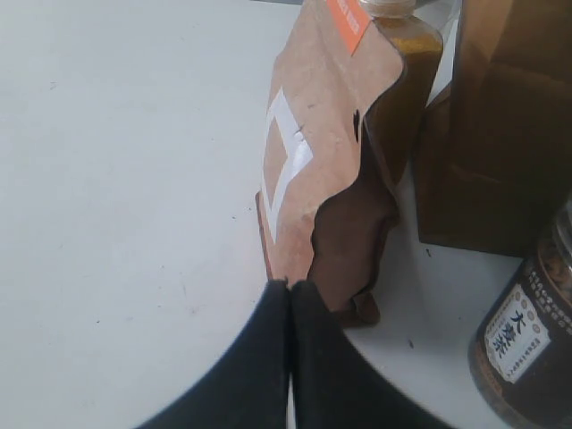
Q1. What's the move from fingertips to the can at (527, 349), per gripper axis?
A1. right by 10.9 centimeters, down by 6.5 centimeters and forward by 6.3 centimeters

Q2. The kraft pouch at (322, 152) — how much sideways and how much up or down to line up?
A2. right by 1.4 centimeters and up by 2.3 centimeters

Q3. If we only count the gripper's forward direction, how far is the kraft pouch at (322, 152) from the fingertips?
A3. approx. 8.0 centimeters

